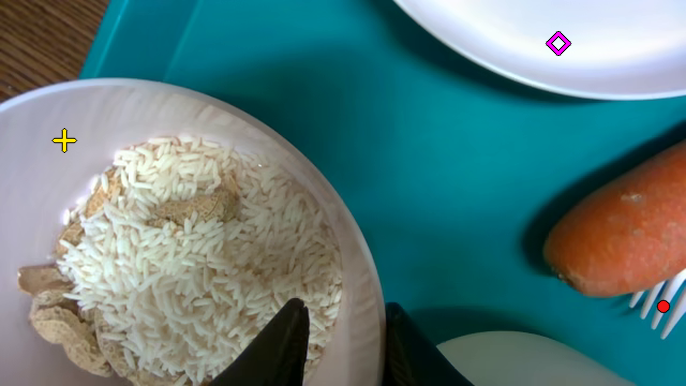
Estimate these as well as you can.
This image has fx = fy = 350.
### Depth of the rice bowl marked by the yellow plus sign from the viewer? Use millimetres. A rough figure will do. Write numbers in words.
ninety-two millimetres

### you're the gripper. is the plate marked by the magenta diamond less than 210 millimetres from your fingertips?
yep

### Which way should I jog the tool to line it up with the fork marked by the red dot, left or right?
right

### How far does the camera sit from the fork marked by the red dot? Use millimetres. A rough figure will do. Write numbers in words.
one hundred twenty-two millimetres

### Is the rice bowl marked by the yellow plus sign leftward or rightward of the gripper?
left

